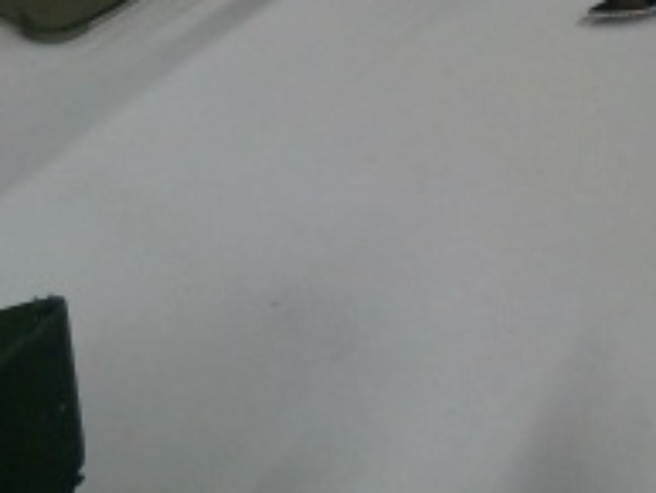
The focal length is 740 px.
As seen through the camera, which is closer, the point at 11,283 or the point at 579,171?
the point at 11,283

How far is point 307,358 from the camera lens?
5.87 inches

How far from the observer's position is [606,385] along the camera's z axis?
0.150 meters

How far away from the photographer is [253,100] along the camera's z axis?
0.199 m

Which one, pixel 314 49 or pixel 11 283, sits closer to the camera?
pixel 11 283

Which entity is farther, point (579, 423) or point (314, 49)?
point (314, 49)

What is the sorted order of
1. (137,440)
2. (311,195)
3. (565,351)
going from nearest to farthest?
(137,440), (565,351), (311,195)

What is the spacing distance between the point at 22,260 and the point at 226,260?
4.3cm

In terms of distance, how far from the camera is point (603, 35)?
0.775ft

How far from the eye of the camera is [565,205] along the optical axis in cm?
18.4

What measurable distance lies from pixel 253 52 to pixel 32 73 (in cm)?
5.9

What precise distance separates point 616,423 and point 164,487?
89 millimetres

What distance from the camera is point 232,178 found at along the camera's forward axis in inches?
7.09

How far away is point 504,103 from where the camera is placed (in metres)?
0.209

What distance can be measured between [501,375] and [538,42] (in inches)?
4.90

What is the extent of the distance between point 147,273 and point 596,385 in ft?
0.321

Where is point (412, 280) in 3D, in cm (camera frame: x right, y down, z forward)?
(1.9, 0.8, 16.4)

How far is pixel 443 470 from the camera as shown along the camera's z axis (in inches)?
5.33

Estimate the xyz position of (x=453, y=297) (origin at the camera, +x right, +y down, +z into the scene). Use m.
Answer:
(0.028, 0.011, 0.162)

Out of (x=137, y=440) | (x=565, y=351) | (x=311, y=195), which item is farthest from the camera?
(x=311, y=195)

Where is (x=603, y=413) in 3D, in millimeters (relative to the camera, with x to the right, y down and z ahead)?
(56, 34, 146)

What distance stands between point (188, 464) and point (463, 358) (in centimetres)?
5.9

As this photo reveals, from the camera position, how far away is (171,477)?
131 mm
